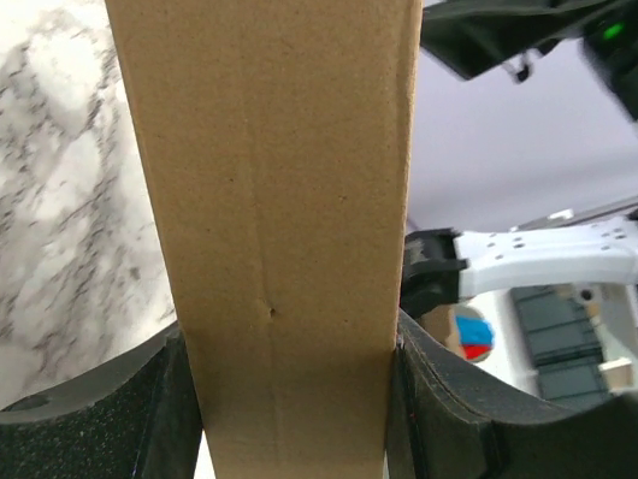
1. Range to the point at (x=120, y=130)?
31.9 cm
2. Give me the range from the camera to the point at (x=501, y=5).
24.0 cm
3. What depth does the camera see the point at (x=437, y=384) at?
8.3 cm
4. Is the point at (x=212, y=199) nearer to the camera than the point at (x=105, y=356), or the other way round?
the point at (x=212, y=199)
5. What margin of depth does the point at (x=530, y=231) have over the point at (x=270, y=147)?
43.8 cm
6. If you measured straight from the point at (x=120, y=130) to the point at (x=212, y=199) with a ruler, what would you get?
26.3 cm
7. Distance, the point at (x=501, y=5) to the point at (x=437, y=384)?
22.4 cm
